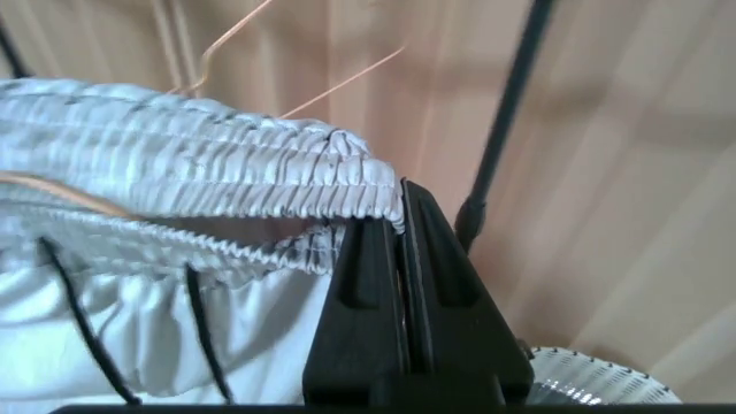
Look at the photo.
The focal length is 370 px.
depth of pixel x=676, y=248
23.3 inches
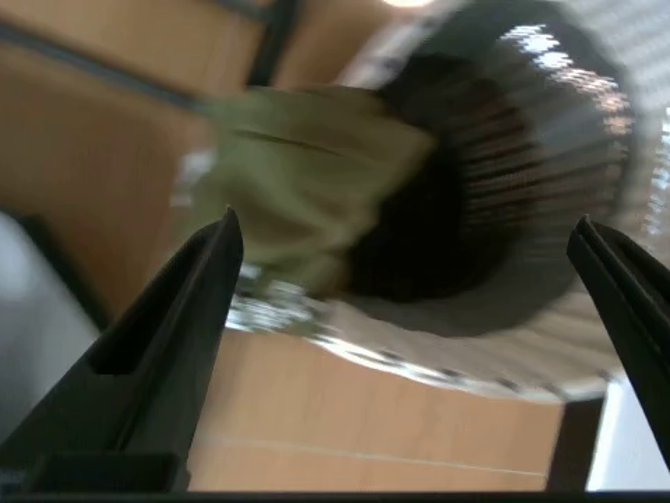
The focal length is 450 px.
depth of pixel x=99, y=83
24.3 inches
